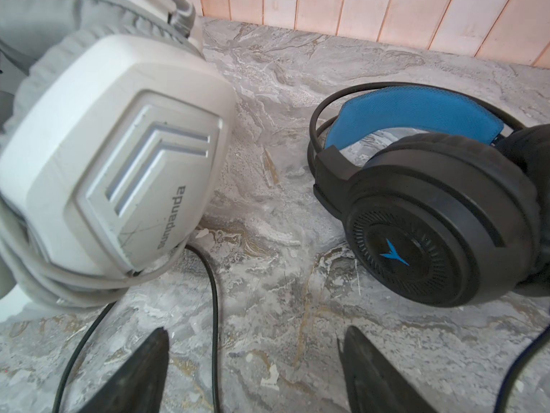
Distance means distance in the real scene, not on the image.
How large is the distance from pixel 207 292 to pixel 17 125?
0.501ft

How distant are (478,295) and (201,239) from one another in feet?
0.620

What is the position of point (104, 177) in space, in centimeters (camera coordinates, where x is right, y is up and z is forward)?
(-5.9, 0.9, 7.9)

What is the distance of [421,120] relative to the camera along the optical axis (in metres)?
0.271

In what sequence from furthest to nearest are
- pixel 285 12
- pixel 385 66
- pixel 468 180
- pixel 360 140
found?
pixel 285 12, pixel 385 66, pixel 360 140, pixel 468 180

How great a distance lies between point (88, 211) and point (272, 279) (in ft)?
0.468

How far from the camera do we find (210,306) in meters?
0.186

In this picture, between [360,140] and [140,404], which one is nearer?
[140,404]

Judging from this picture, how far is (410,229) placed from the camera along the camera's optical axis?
137 millimetres

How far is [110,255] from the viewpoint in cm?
9.4

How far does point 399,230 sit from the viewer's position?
0.143m

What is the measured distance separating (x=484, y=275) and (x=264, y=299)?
0.131 m

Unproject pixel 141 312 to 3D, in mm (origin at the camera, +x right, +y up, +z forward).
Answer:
(-105, -77, 183)

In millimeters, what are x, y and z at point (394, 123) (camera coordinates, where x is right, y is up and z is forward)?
(130, 86, 278)

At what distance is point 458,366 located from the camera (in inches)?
6.78

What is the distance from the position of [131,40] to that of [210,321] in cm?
17.0

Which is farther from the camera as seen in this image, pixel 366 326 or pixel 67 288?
pixel 366 326

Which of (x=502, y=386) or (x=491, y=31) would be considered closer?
(x=502, y=386)

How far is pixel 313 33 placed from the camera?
0.399 m

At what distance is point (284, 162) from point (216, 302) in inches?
5.81

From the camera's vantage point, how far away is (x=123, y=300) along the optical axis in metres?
0.186

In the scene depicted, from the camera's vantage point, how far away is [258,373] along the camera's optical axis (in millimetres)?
166

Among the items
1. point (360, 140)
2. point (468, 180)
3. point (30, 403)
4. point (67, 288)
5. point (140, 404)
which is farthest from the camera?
point (360, 140)
